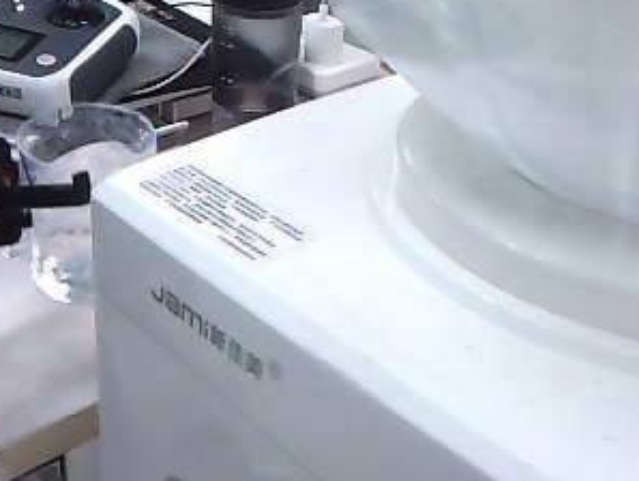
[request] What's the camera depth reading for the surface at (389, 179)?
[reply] It's about 14.3 in away.
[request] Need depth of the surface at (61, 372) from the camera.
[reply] I'd estimate 23.1 in.
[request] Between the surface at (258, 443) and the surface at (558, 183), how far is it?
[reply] It comes to 4.9 in.
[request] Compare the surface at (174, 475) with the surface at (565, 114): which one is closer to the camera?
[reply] It's the surface at (565, 114).
